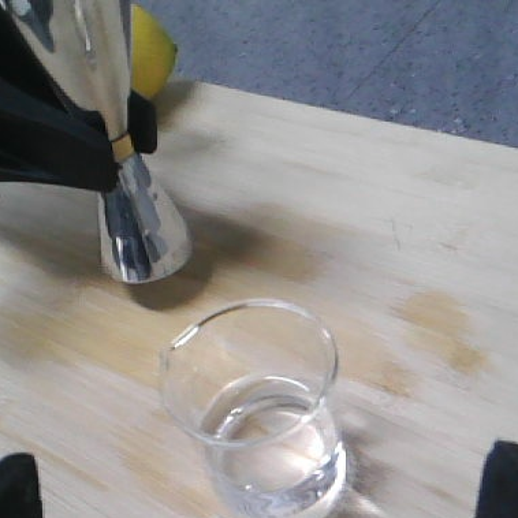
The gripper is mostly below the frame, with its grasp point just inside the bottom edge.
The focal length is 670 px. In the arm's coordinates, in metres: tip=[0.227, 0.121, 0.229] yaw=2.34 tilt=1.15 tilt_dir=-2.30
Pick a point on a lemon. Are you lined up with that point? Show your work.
Lemon: at (153, 55)
Going straight down, the gripper lands: below the image
Gap right in the image: about -0.064 m
Gap up in the image: about 0.300 m
Image right, in the arm's axes = (cos(yaw), sin(yaw)) = (cos(2.34), sin(2.34)) = (-0.696, 0.718)
Image up, in the arm's axes = (-sin(yaw), cos(yaw)) = (-0.718, -0.696)
Move = gap right * image right + gap up * image up = -0.064 * (-0.696, 0.718) + 0.300 * (-0.718, -0.696) = (-0.171, -0.255) m
Target = tip + move = (0.227, 0.121) + (-0.171, -0.255) = (0.056, -0.134) m
Length of the move = sqrt((-0.171)^2 + (-0.255)^2) = 0.307 m
Lined up (within 0.02 m)? 0.307 >= 0.02, so no
